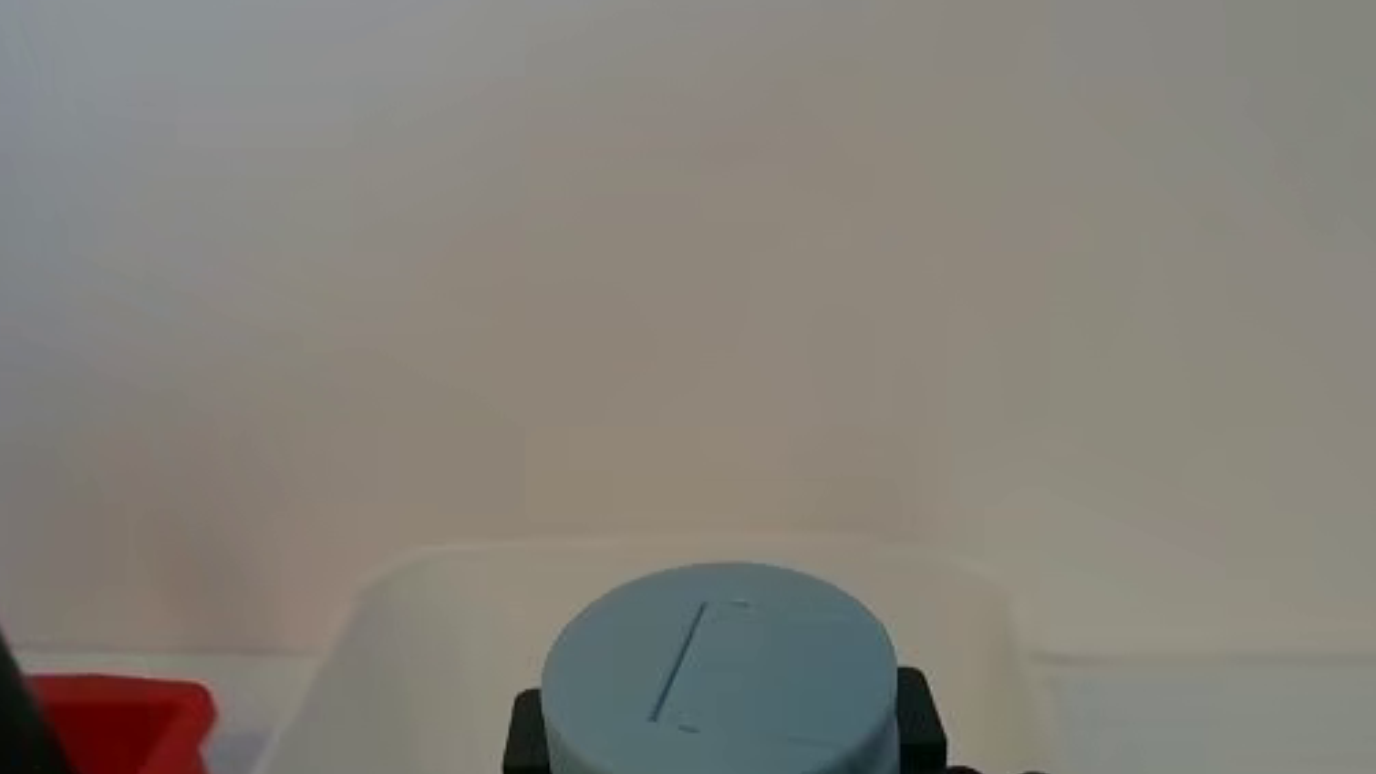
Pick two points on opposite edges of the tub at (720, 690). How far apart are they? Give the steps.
Real span ≈ 4.2 cm
Edges: (550, 769), (899, 746)
Apparent span = √((899 − 550)² + (769 − 746)²) = 350 px
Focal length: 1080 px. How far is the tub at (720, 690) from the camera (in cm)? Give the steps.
Depth = focal length × real span ÷ apparent span = 1080 × 4.2 ÷ 350 = 13.0 cm
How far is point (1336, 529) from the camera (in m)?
0.404
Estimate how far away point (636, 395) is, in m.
0.404
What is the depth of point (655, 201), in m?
0.367
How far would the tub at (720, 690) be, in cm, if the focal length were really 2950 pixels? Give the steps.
Depth = focal length × real span ÷ apparent span = 2950 × 4.2 ÷ 350 = 35.4 cm
